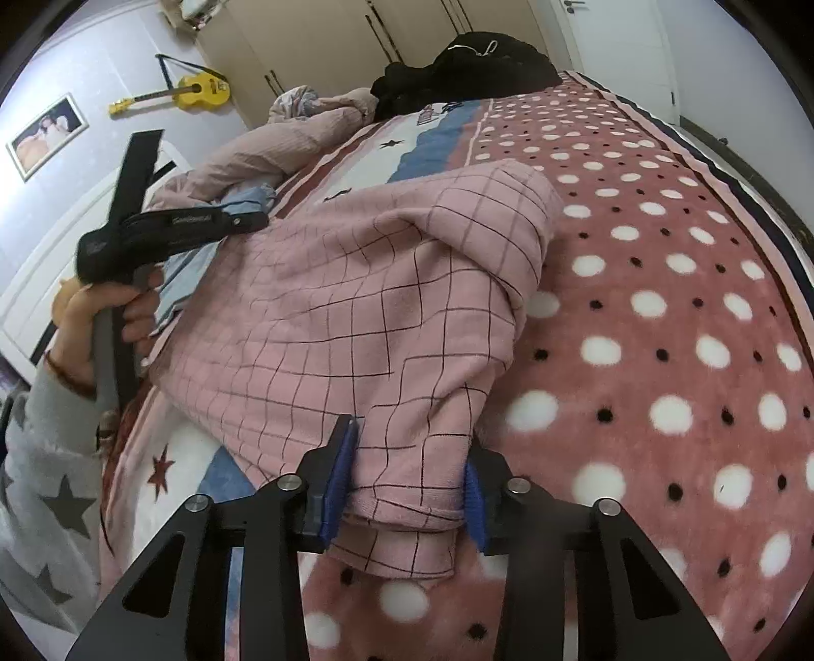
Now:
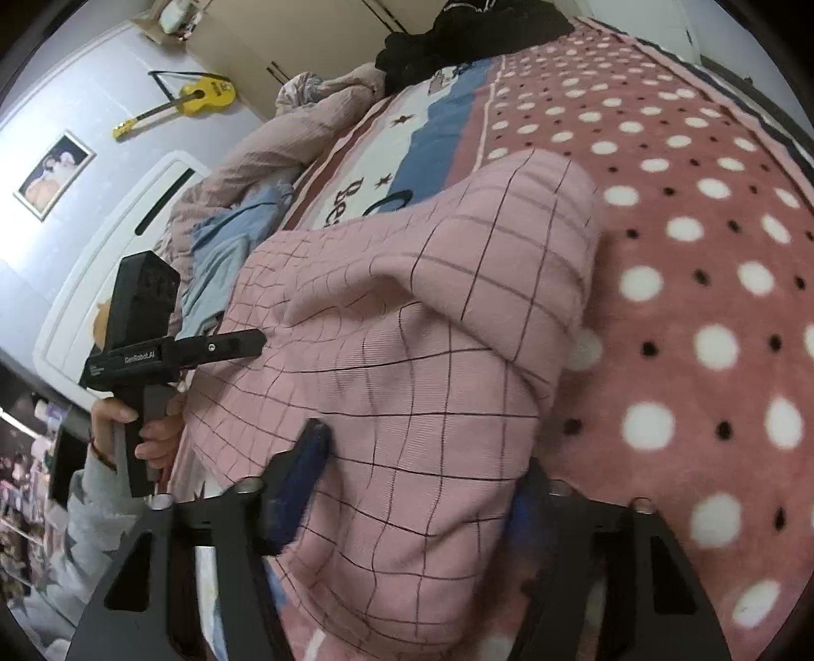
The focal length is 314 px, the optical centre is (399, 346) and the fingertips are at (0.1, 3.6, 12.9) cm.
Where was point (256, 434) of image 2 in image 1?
[254, 373]
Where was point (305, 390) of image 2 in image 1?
[310, 325]
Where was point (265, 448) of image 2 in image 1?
[263, 383]
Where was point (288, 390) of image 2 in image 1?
[286, 333]
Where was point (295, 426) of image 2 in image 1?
[299, 357]
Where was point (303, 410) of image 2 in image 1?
[307, 343]
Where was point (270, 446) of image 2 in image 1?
[271, 380]
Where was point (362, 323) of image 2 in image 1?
[371, 266]
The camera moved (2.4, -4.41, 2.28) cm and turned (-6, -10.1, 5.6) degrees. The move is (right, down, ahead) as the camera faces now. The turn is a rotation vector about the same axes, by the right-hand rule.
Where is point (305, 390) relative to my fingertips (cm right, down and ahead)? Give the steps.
Same point in image 1: (310, 325)
Lens distortion: small
Corrected for the turn = (310, 325) rotated by (6, 10.1, -5.6) degrees = (364, 299)
Parallax in y = 299 - 390 = -91 px
Pixels from centre = 299 - 346 = -47 px
Depth = (focal length * move down - pixels from centre * move ahead) / parallax = (314 * (-4.41) - (-47) * 2.28) / (-91) = (-1384.74 - (-107.16)) / (-91) = -1277.58 / (-91) = 14.0 cm
Right of the camera ≈ -4.4 cm
Down from the camera ≈ 2.1 cm
Offset = (right, down, depth) - fingertips = (-4.4, 2.1, 14.0) - (0.1, 3.6, 12.9) = (-4.5, -1.5, 1.1) cm
Between the fingers? maybe
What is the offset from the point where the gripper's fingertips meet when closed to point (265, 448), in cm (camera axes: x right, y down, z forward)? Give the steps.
Same point in image 1: (263, 383)
Lens distortion: too large to triangulate
Depth by eye ≈ 14.4 cm
Right of the camera ≈ -6.9 cm
Down from the camera ≈ 5.3 cm
Offset = (right, down, depth) - fingertips = (-6.9, 5.3, 14.4) - (0.1, 3.6, 12.9) = (-7.0, 1.7, 1.5) cm
Between the fingers? no
